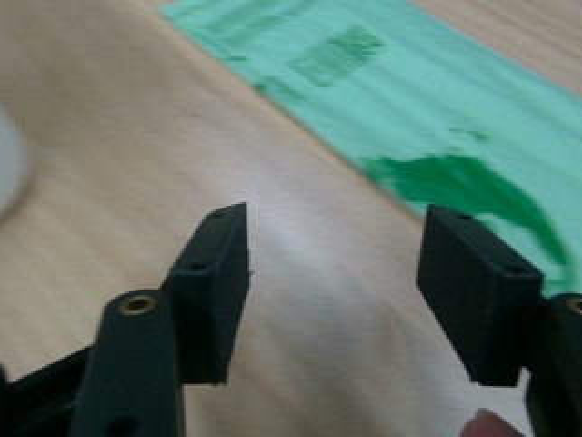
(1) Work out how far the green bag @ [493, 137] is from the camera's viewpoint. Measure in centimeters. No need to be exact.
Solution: 16 cm
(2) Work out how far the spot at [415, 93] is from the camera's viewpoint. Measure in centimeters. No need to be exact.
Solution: 17 cm
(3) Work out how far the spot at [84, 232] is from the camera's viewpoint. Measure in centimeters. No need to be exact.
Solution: 14 cm
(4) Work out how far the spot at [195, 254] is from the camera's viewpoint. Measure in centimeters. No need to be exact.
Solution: 8 cm
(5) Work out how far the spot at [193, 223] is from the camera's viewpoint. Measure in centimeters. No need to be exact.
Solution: 14 cm
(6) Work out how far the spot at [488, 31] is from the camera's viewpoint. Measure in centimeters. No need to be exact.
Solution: 20 cm
